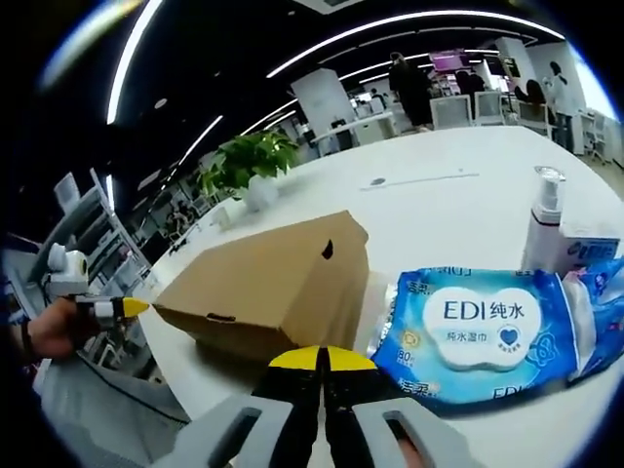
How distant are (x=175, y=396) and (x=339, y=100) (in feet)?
19.512

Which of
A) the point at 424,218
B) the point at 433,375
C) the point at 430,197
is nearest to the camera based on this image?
the point at 433,375

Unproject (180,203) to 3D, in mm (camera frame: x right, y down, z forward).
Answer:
(-4192, -1399, 5006)

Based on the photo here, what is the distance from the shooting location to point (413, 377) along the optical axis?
0.111 meters

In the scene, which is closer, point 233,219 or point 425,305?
point 425,305

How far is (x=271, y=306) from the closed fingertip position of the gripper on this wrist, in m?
0.048

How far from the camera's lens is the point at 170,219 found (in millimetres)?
4424

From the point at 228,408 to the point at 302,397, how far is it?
28 mm

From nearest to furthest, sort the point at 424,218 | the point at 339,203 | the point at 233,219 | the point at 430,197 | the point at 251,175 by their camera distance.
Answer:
the point at 424,218 → the point at 430,197 → the point at 339,203 → the point at 251,175 → the point at 233,219

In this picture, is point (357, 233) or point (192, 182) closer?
point (357, 233)

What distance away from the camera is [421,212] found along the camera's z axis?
313 millimetres

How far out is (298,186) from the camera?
778mm

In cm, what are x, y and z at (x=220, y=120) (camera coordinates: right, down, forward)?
(-261.8, -337.5, 411.9)

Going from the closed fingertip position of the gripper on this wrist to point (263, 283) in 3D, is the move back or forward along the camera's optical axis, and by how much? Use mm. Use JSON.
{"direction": "forward", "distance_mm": 29}

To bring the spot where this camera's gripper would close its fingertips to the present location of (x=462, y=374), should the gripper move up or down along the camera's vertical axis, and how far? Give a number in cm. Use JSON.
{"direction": "down", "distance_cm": 2.8}

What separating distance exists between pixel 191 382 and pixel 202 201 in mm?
5917

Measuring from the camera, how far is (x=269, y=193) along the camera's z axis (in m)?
0.739

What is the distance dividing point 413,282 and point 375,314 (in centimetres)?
6.0

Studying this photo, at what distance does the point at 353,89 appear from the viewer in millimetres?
4651

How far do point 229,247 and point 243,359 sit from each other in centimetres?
15.5

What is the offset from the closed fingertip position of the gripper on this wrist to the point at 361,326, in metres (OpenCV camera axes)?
(0.030, 0.024, 0.076)

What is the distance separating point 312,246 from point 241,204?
1.047 metres

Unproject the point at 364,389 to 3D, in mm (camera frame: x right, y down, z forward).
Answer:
(17, 56, 68)

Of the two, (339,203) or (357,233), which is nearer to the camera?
(357,233)

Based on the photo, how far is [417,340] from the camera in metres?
0.130

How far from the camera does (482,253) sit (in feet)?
0.637

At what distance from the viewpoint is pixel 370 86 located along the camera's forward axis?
14.716 feet
